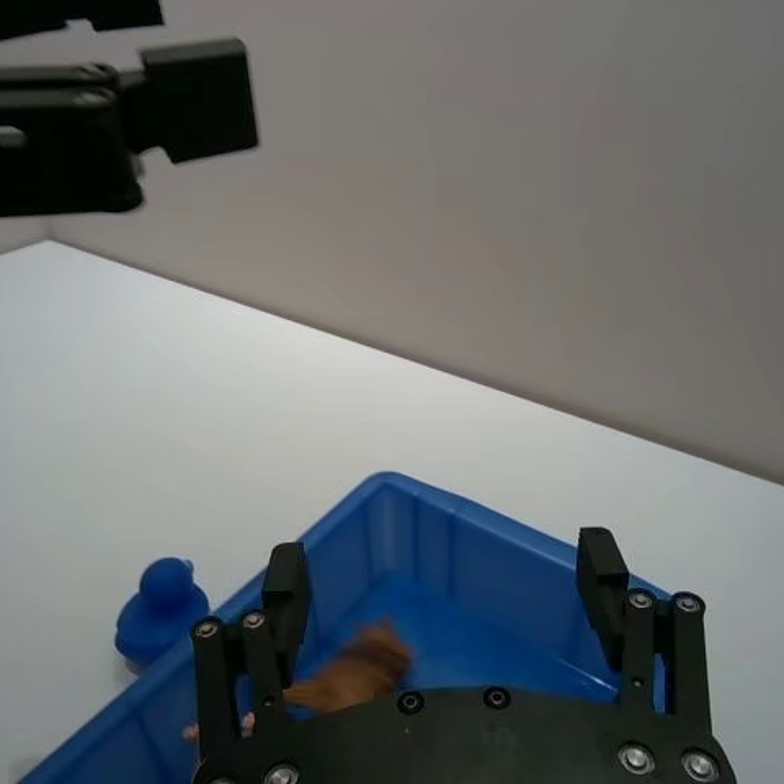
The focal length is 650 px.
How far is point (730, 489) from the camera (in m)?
0.44
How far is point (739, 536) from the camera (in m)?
0.41
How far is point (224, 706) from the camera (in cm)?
12.8
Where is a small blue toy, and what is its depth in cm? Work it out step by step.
Location: (155, 619)
Edge pixels: (121, 654), (192, 573)
Size in pixels = sqrt((192 - 121)^2 + (654 - 573)^2) = 108 px
True size: about 5.3 cm
Distance from the camera = focal length * true size / size in pixels = 650 * 5.3 / 108 = 31.9 cm
